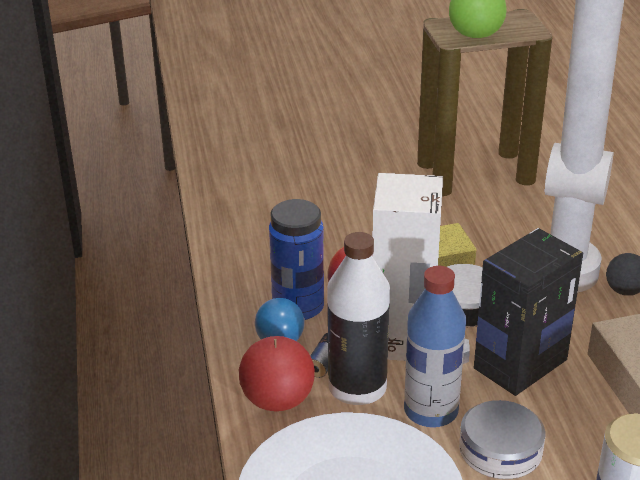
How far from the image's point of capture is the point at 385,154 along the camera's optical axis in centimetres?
166.7

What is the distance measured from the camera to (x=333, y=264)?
1.357 m

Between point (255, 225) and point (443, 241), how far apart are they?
258 mm

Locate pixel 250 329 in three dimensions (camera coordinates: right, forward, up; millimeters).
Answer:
(-81, 1352, -105)

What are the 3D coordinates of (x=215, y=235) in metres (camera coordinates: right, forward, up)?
(-0.136, 1.507, 0.006)

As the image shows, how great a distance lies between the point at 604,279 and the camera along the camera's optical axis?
1.422 meters

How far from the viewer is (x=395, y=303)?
1.257 metres

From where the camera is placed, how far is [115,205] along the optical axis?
2.804 meters

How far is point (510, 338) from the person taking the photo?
1221mm

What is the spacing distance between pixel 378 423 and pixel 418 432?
0.043 meters

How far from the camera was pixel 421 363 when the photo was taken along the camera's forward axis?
1.172 m

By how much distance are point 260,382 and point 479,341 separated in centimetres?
24.8

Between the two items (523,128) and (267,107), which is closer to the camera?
(523,128)

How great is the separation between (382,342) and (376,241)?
0.347 ft

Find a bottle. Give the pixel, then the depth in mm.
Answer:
(358, 324), 1182 mm

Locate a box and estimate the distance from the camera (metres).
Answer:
(405,244), 1.210 metres

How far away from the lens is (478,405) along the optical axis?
119.5 centimetres

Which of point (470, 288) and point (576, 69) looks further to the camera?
point (470, 288)

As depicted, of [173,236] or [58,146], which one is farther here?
[173,236]
